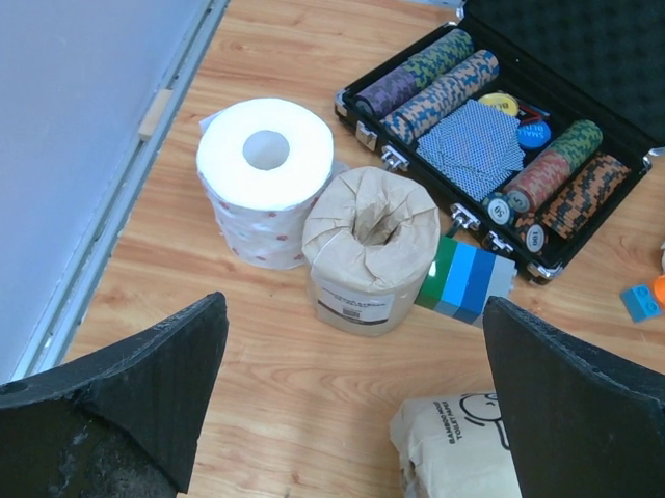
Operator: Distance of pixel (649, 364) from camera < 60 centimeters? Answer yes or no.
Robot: yes
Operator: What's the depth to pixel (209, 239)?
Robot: 45.3 centimeters
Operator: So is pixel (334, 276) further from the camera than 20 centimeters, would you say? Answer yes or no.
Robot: yes
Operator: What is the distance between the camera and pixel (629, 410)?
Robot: 6.8 centimeters
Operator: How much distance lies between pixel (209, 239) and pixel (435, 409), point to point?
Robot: 27.1 centimeters
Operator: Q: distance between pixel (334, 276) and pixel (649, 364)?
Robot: 32.5 centimeters
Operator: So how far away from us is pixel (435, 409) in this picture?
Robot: 30.7 centimeters
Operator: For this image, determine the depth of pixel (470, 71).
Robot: 50.5 centimeters
